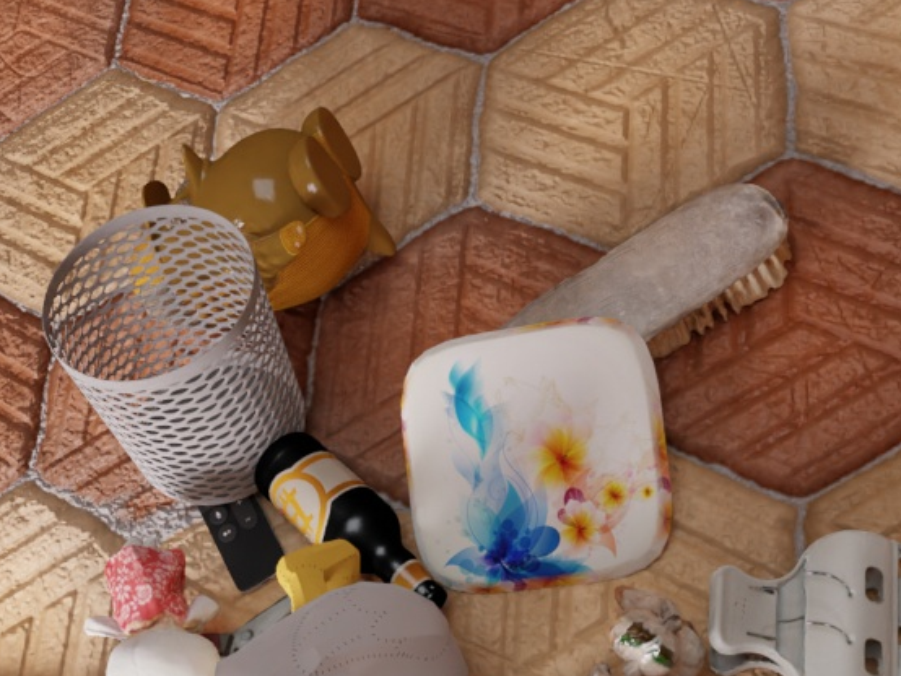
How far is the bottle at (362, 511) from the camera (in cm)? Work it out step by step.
Endpoints: (265, 449), (443, 607)
Actual size ≈ 17.4 cm
Apparent size = √((443 - 265)² + (607 - 449)²) = 238 px
Focal length ≈ 1490 px
Depth = focal length × actual size / apparent size = 1490 × 17.4 / 238 = 108.9 cm
